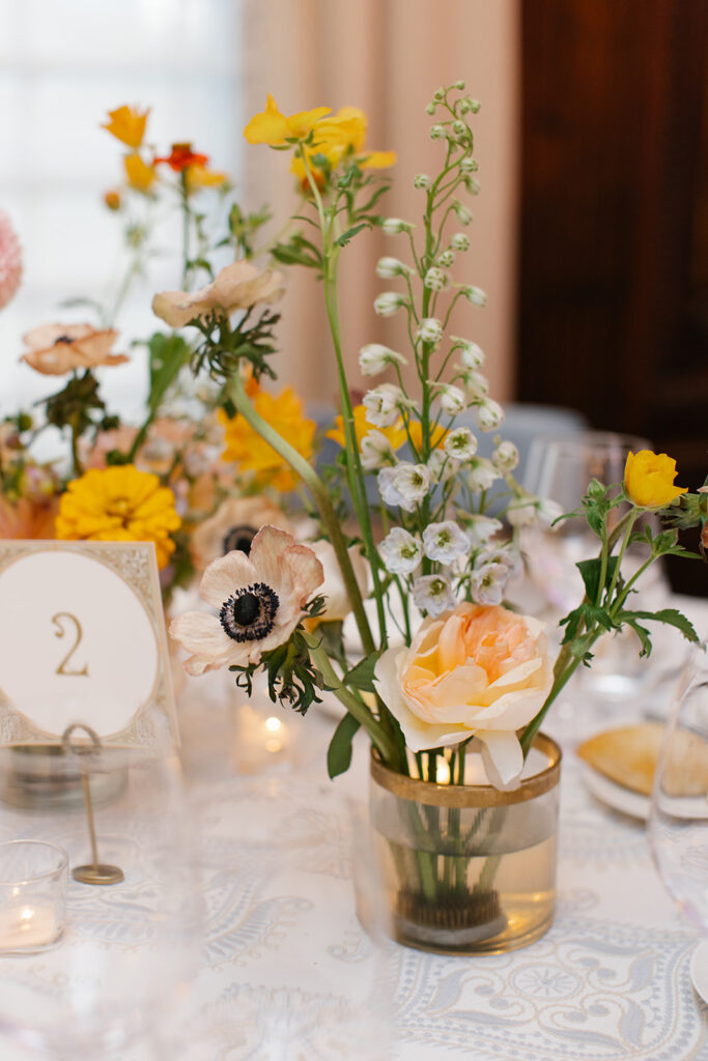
### If I'm looking through this camera, how far away is the white ceramic plate @ (615, 794)? Measure in centimeters. Leave out the unit.
104.2

### I want to know how far the white anemone flower @ (249, 603) is from the camera. Measure in centimeters. Leave out the unit.
77.2

### Need to know the nearer one: the clear glass vase @ (469, 855) or the yellow zinnia @ (119, 510).
clear glass vase

### depth from camera for the green stem @ (316, 497)
Measure in centimeters. Leave out the unit.
84.8

### What distance separates the peach ranunculus @ (471, 684) from the camera? Measure in centimeters. Leave out the unit.
78.5

### Could you check if pixel (290, 761) is closer to the camera than 70 cm? Write 1 for yes and 0 for no.
0

### Give the depth of pixel (30, 794) relative to the camera. Measure in centimeters. Leave out the unit.
82.2

